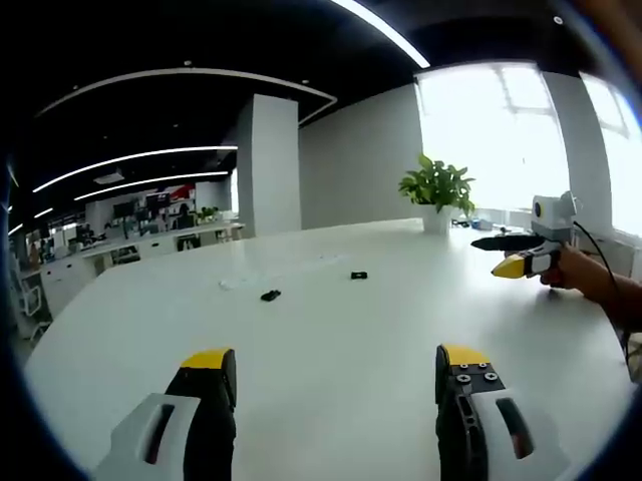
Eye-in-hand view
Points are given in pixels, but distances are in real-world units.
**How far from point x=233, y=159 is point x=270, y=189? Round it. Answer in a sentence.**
The estimated distance from point x=233, y=159 to point x=270, y=189 is 3.3 m.

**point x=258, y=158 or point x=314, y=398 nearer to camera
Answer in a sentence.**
Of point x=258, y=158 and point x=314, y=398, the camera is closer to point x=314, y=398.

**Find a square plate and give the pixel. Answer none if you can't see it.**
none

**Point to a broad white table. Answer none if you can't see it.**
x=331, y=371

